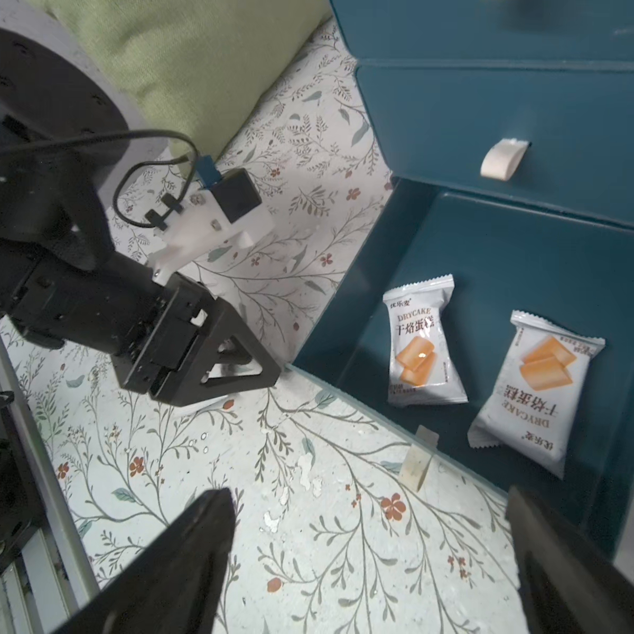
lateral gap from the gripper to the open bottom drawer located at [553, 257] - right 13.7 cm
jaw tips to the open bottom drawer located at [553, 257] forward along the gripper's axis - 19.4 cm
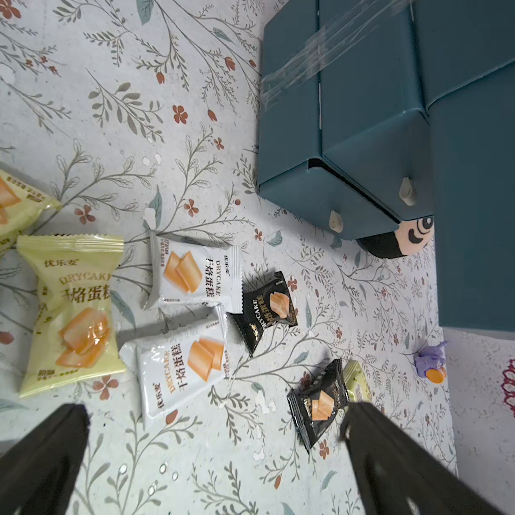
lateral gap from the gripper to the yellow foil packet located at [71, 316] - left 7.7 cm
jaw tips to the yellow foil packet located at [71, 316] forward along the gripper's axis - 5.6 cm
